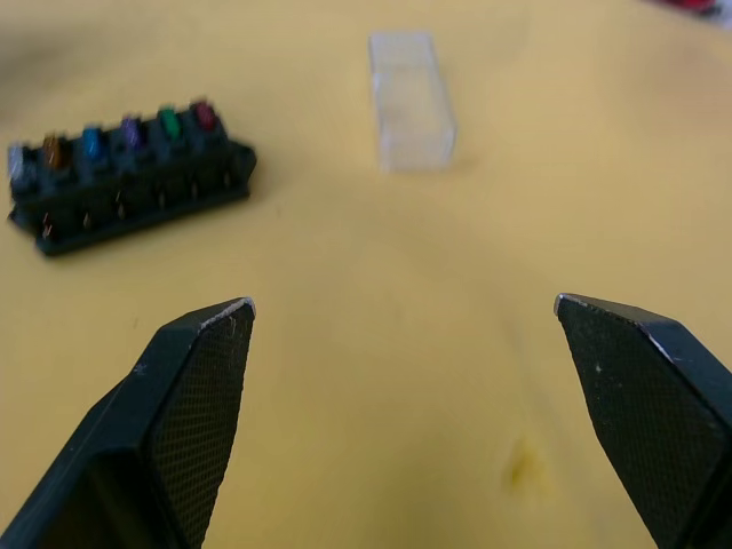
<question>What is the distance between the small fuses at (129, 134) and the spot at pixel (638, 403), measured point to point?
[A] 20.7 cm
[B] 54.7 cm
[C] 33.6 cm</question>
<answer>A</answer>
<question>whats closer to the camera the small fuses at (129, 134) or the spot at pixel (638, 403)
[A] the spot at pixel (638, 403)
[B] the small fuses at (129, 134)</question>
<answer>A</answer>
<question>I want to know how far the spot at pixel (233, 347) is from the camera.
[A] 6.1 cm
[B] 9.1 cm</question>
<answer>B</answer>
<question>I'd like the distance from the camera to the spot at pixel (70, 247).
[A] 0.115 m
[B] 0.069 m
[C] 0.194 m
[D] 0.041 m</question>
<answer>C</answer>
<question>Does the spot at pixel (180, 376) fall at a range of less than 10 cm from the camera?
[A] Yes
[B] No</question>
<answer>A</answer>
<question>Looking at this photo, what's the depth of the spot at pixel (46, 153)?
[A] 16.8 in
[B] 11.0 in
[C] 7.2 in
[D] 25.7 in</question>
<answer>C</answer>
